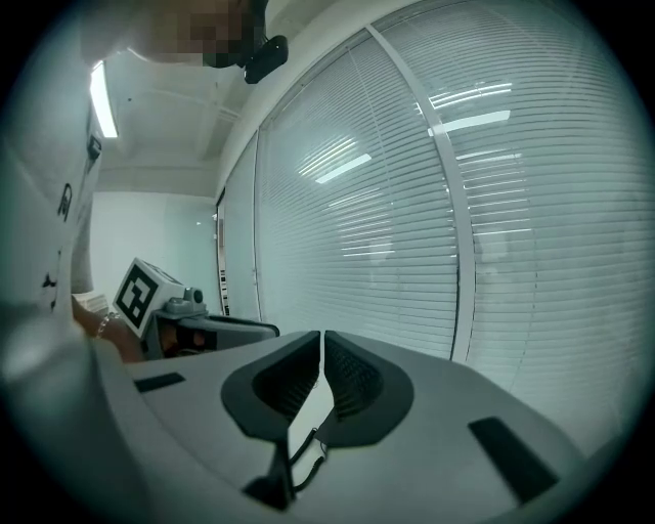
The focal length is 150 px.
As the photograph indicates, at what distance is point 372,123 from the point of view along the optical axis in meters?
0.411

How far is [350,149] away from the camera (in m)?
0.480

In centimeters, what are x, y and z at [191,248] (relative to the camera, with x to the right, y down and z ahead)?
(-227.1, -19.2, 209.4)

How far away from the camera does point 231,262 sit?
4.761ft

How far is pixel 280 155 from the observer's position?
78.7 centimetres

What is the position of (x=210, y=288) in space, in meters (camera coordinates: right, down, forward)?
(-2.052, 0.497, 2.302)

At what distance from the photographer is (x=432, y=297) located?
33.9 cm

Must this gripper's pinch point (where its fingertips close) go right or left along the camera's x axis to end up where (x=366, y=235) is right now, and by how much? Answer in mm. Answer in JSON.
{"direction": "right", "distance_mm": 127}

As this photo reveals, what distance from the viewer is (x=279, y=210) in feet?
2.569

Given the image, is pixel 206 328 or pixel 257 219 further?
pixel 257 219

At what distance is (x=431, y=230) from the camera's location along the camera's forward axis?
0.336m

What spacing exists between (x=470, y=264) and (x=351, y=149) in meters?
0.503

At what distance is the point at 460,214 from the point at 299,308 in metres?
0.689

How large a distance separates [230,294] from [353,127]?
1862 millimetres

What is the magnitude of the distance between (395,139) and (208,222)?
300.3cm

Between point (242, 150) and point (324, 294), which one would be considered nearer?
point (324, 294)

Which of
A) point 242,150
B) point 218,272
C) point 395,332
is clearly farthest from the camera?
point 218,272

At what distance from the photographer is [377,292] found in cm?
44.7

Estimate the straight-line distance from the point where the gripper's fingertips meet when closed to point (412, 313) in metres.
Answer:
0.368

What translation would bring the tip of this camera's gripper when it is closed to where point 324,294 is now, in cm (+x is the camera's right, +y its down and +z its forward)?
(-0.4, 8.1, 48.5)

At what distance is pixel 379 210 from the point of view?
430mm

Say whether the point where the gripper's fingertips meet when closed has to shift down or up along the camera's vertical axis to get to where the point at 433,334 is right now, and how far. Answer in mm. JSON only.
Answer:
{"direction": "down", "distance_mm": 141}

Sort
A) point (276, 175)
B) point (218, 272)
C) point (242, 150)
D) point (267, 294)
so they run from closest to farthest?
point (276, 175)
point (267, 294)
point (242, 150)
point (218, 272)

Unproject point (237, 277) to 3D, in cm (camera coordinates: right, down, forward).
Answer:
(-83.9, 17.0, 132.3)

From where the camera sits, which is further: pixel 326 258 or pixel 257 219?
pixel 257 219

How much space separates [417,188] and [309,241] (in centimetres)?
43.5

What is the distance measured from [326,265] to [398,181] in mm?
368
